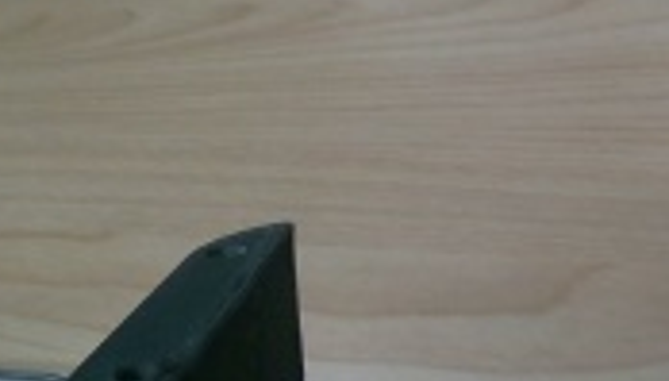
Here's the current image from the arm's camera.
So how far away from us is pixel 190,232 in this picture?
233mm
Give the depth of pixel 609,148 relative to the camera.
195mm
Are the camera and pixel 382,13 separated by more than 340mm? (yes/no)
No
